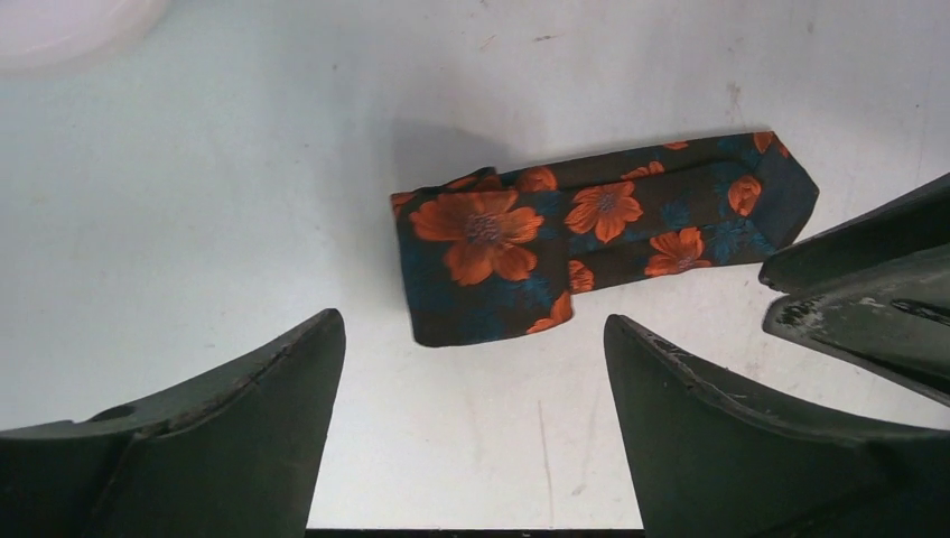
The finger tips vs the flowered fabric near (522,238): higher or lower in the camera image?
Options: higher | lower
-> lower
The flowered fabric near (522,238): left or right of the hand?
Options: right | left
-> right
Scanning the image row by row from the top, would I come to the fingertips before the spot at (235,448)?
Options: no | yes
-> yes
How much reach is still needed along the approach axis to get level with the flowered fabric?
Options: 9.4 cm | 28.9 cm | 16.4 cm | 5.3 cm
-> 5.3 cm
